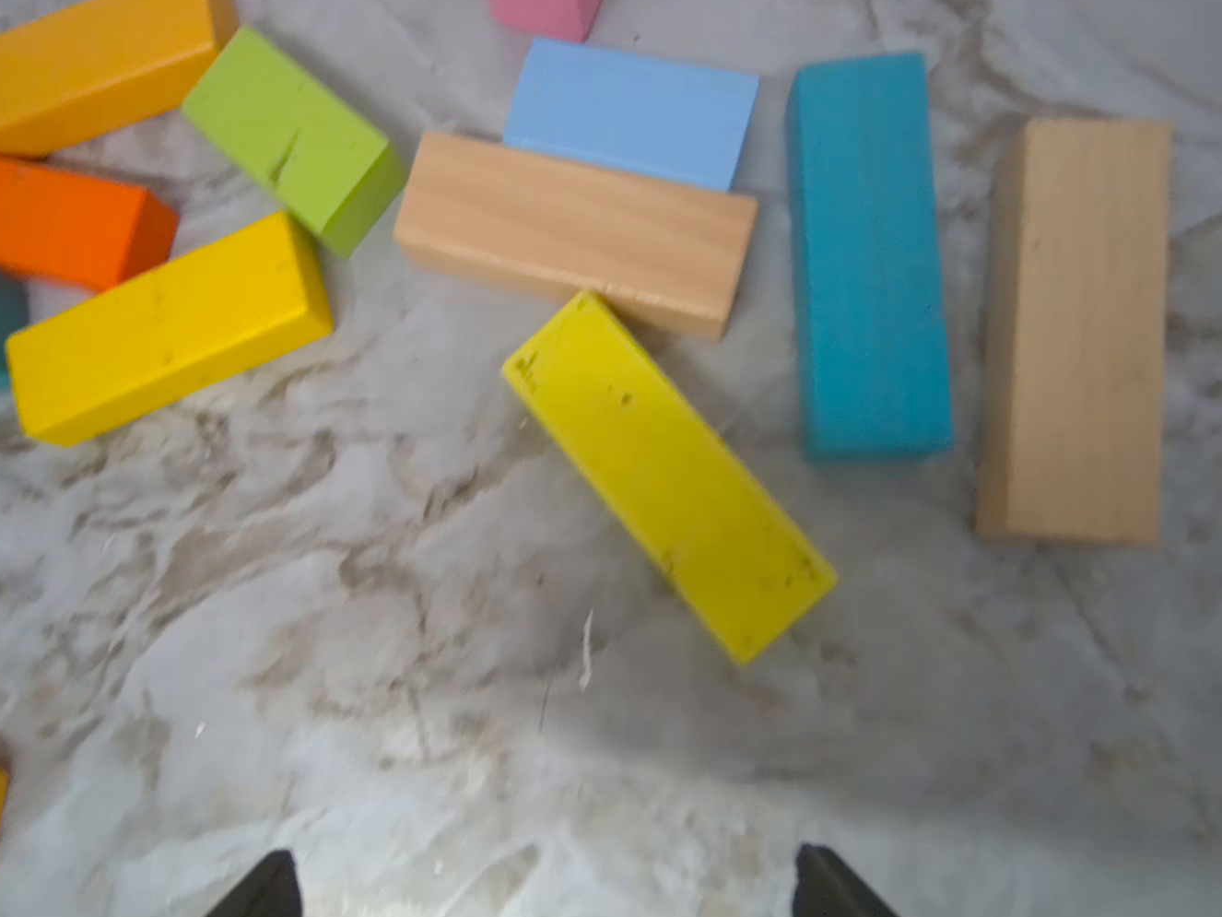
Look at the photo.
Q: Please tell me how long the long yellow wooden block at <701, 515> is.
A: 8.8 centimeters.
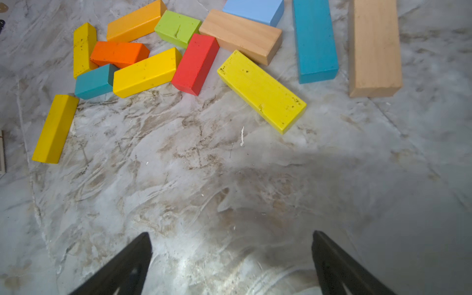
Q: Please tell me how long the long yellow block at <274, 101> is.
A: 8.9 centimeters.
